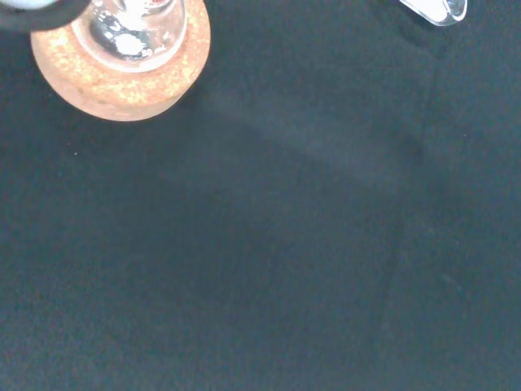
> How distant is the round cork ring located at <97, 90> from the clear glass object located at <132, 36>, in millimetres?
28
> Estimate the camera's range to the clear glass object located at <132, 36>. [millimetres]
218
